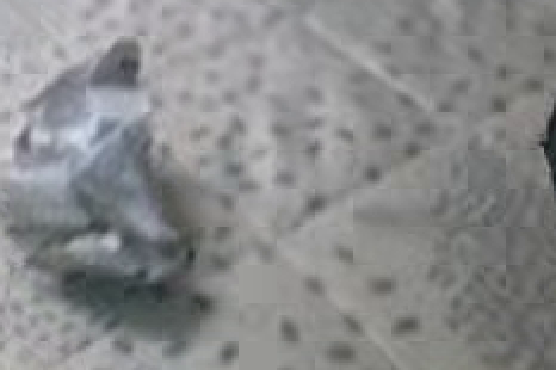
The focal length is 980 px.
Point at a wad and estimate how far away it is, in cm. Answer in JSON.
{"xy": [94, 175], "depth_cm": 30.2}
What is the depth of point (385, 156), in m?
0.37
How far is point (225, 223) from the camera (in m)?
0.34
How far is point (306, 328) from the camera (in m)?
0.31
